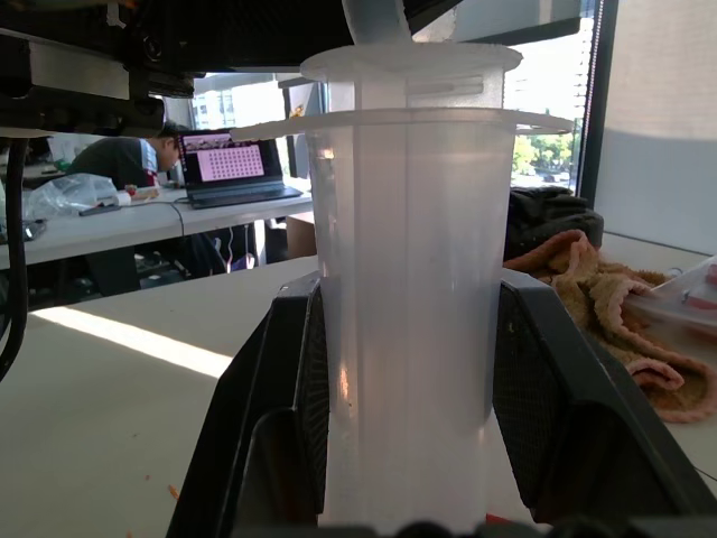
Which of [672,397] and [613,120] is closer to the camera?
[672,397]

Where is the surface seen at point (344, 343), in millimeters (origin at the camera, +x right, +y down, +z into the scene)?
(-1, 15, 87)

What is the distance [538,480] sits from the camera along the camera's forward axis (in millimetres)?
66

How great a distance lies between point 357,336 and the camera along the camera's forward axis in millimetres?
84

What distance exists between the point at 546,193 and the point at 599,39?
458 mm

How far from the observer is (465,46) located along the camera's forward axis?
7.2cm

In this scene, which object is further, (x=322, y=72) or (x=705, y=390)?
(x=705, y=390)

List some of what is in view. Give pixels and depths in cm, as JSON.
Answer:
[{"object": "upright syringe", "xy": [406, 325], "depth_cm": 8.0}]

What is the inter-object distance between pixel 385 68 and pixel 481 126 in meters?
0.018

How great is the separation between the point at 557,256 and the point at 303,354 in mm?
498

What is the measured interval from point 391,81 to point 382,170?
0.61 inches

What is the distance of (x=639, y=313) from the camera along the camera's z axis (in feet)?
1.177

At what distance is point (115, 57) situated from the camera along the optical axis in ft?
0.324

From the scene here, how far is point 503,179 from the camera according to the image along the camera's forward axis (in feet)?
0.258

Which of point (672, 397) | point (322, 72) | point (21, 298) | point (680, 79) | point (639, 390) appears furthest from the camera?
point (680, 79)

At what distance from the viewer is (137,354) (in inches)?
15.77

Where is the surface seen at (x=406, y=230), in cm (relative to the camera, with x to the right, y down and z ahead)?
(0.9, -0.6, 7.6)

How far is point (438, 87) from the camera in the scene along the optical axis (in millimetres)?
75
